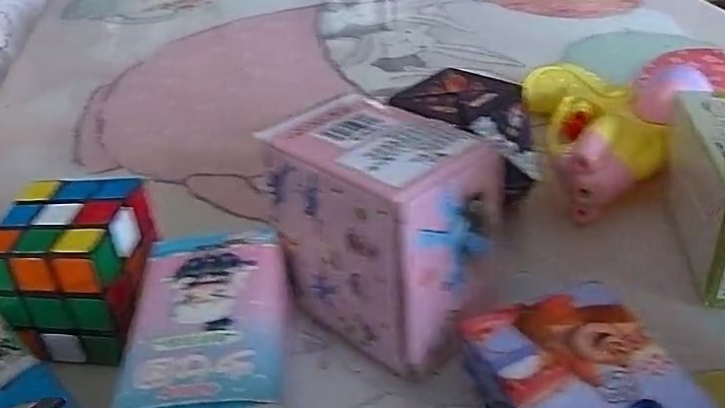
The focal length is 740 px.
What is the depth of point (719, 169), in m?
0.202
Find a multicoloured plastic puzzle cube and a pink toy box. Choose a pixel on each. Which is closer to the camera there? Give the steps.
Multicoloured plastic puzzle cube: pixel (60, 269), depth ≈ 21.8 cm
Pink toy box: pixel (382, 198), depth ≈ 18.3 cm
Depths: 18.3 < 21.8
Closer to the camera: pink toy box
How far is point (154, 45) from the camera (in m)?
0.520
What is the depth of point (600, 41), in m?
0.421
